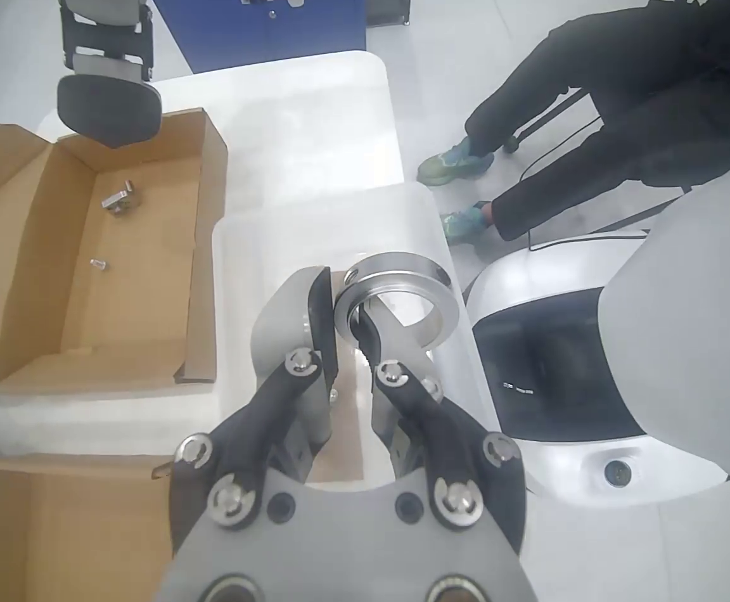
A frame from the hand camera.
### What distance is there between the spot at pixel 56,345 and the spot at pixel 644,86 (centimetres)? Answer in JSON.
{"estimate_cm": 123.9}

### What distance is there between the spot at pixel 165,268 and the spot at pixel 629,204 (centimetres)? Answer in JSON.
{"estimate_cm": 149.7}

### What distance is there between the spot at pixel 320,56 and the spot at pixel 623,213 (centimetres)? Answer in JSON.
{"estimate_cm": 122.4}

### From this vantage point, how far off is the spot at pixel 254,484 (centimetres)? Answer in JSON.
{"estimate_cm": 6.0}

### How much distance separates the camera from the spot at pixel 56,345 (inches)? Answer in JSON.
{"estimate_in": 13.1}

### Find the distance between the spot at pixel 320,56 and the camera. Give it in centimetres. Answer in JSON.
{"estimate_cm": 45.9}

